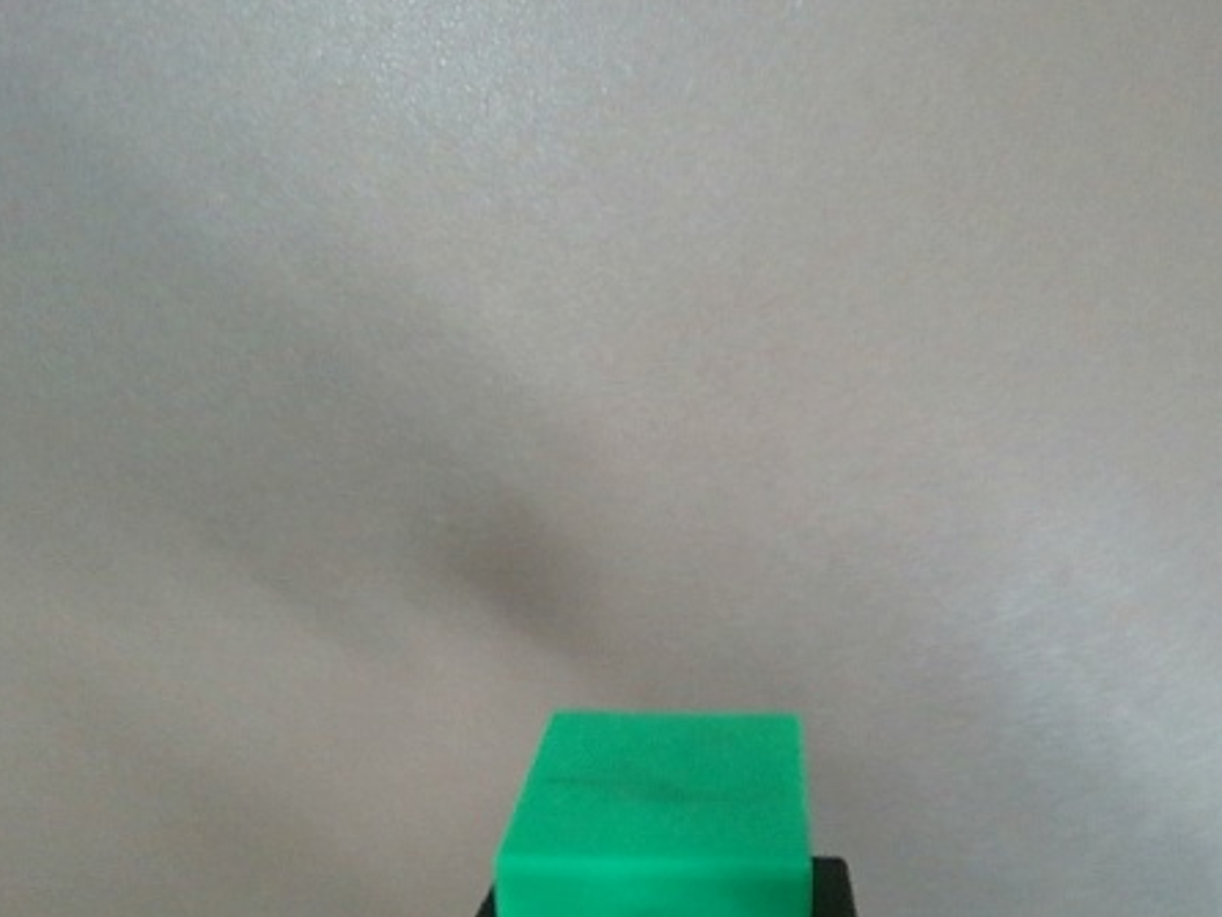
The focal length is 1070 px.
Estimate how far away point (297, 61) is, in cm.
20.0
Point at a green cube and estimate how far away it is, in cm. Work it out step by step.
Position in the image: (657, 852)
Endpoints: (498, 907), (808, 907)
Span in the image = 808 - 498 = 310 px
True span ~ 3.3 cm
Depth = focal length * true span / span in the image = 1070 * 3.3 / 310 = 11.4 cm
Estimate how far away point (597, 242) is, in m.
0.212
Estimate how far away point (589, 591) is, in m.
0.228
